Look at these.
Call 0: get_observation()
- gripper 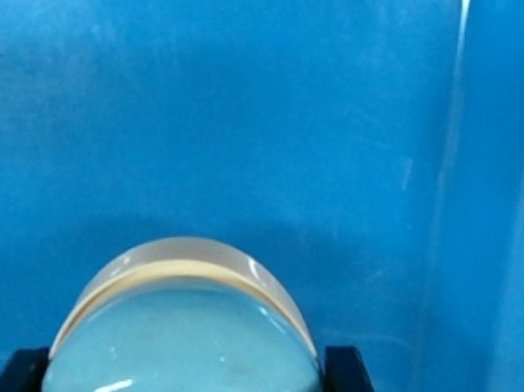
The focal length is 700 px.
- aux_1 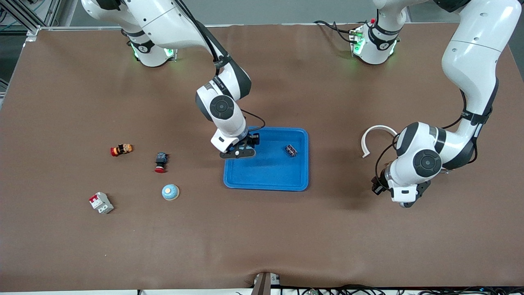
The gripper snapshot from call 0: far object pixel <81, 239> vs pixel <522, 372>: pixel <81, 239>
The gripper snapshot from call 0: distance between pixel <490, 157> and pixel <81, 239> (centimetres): 11
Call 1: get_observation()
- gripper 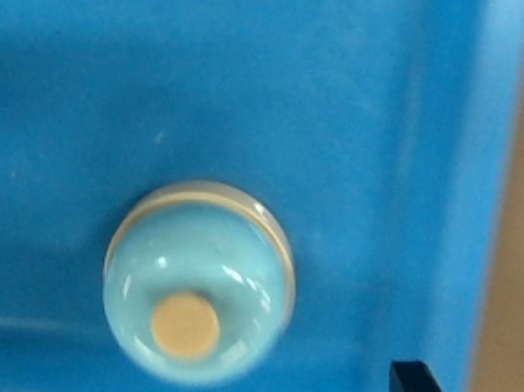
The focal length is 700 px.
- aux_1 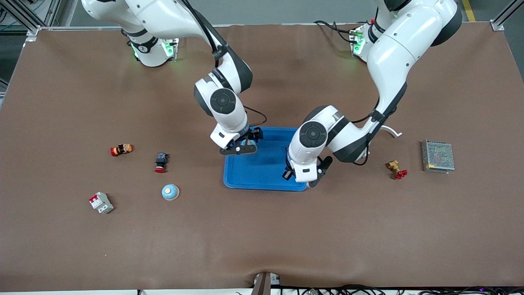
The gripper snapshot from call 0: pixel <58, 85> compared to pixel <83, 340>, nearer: pixel <83, 340>
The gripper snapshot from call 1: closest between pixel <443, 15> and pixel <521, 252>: pixel <443, 15>
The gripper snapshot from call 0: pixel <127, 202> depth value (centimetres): 19
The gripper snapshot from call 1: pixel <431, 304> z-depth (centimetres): 22
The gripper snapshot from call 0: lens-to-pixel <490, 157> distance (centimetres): 16
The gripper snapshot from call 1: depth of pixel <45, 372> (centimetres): 26
